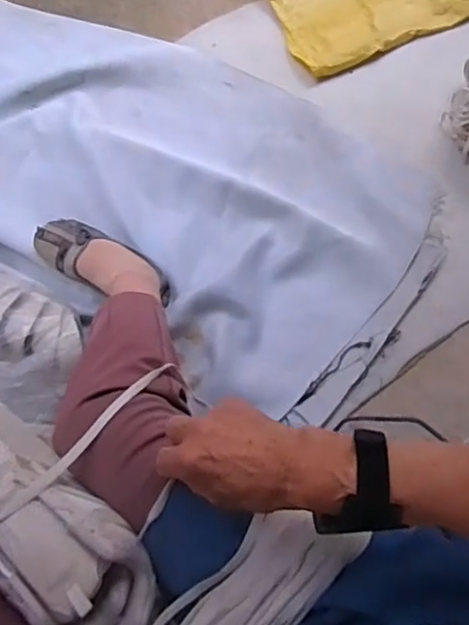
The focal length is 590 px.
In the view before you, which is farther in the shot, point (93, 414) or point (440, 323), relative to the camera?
point (440, 323)

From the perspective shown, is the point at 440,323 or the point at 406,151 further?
the point at 406,151

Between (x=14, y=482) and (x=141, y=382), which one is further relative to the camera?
(x=141, y=382)

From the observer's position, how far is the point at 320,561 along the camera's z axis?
0.476 m

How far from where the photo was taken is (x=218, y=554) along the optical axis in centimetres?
50.8

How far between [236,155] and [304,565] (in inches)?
28.64

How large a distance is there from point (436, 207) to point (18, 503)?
829mm

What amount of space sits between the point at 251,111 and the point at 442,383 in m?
0.580

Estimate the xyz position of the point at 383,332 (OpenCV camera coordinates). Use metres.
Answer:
(0.234, 0.028, 0.933)

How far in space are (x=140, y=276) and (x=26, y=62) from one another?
22.47 inches

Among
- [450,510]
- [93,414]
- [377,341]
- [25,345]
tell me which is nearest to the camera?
[450,510]

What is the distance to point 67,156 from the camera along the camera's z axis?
3.344 feet

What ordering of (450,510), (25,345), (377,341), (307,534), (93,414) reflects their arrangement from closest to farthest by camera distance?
(450,510) < (307,534) < (93,414) < (25,345) < (377,341)

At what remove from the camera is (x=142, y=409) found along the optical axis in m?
0.552

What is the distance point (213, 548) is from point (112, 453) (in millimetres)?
113

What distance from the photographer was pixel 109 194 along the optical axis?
0.992 m

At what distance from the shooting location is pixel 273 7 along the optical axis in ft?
3.767

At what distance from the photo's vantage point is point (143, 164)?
1007mm

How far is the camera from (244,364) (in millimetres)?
915

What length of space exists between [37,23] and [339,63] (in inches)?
24.29

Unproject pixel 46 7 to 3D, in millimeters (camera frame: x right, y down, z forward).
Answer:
(-402, -653, 1195)

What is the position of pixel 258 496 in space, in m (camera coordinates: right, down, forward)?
(0.017, 0.125, 0.425)

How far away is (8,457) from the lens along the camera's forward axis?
0.498 m
